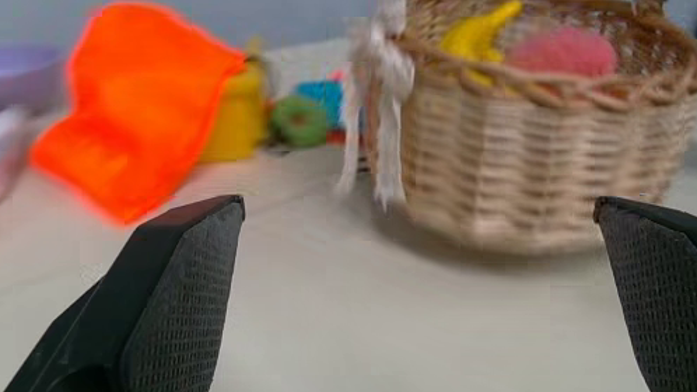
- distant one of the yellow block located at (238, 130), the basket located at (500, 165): yellow block
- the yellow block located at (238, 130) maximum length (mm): 83
